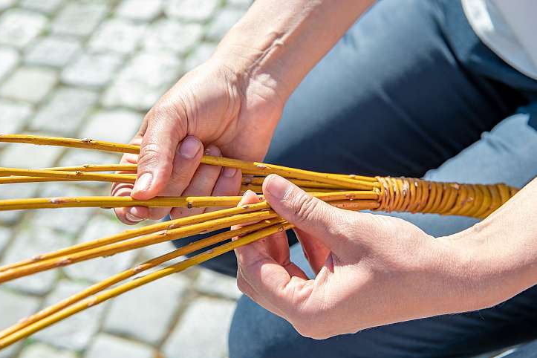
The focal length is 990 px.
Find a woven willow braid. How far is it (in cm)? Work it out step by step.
Position in the image: (441, 197)
Endpoints: (374, 191), (512, 195)
Span in pixels = √((512 - 374)² + (195 - 191)²) = 138 px
Physical span ≈ 9.4 cm
Distance = focal length × physical span / span in pixels = 990 × 9.4 / 138 = 67.4 cm
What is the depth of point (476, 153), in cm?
72.9
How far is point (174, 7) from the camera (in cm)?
128.6
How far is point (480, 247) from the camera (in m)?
0.616
